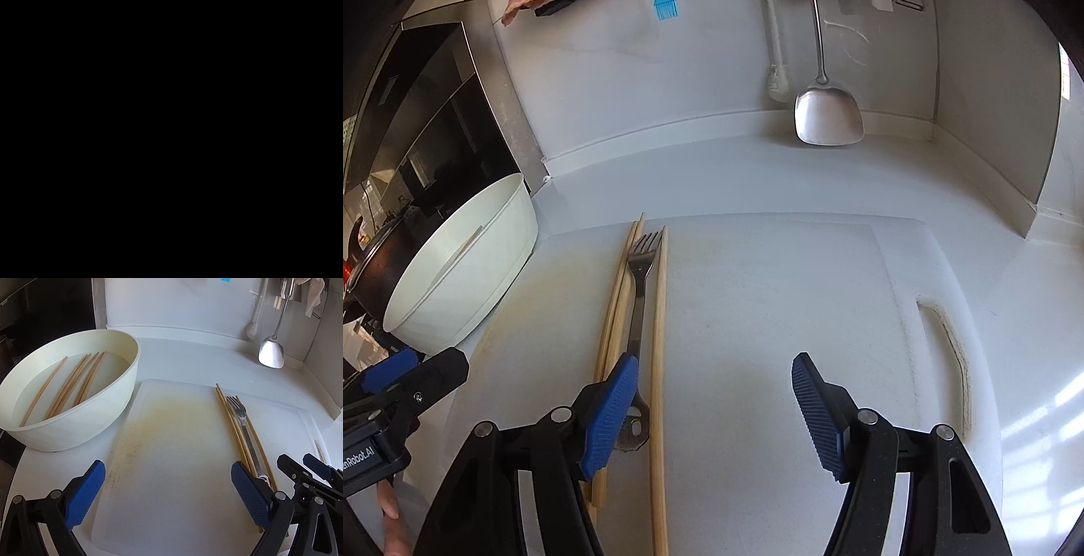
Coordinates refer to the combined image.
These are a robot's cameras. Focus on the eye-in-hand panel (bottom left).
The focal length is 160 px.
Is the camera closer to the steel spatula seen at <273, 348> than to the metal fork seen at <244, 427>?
no
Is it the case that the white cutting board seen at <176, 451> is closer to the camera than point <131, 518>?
no
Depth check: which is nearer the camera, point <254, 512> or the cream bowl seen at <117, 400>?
point <254, 512>
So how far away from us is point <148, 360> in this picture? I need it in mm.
around 345 mm
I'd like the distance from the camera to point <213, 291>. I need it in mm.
around 332 mm
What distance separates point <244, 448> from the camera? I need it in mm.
around 193 mm
